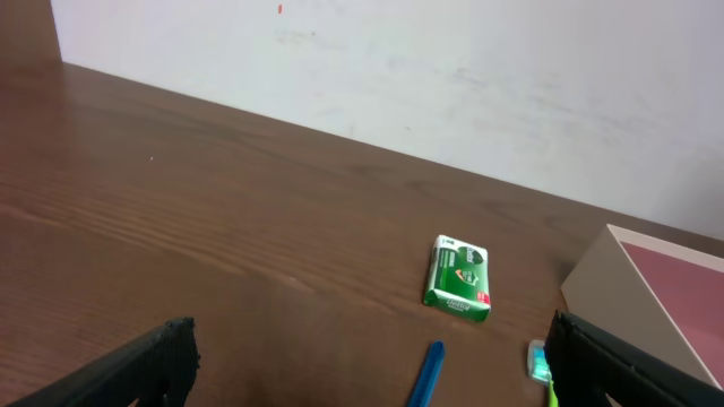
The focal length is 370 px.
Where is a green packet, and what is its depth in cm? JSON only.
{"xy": [456, 289], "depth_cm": 33.1}
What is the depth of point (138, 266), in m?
0.30
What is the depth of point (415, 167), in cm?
58.6
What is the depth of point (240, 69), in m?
0.58
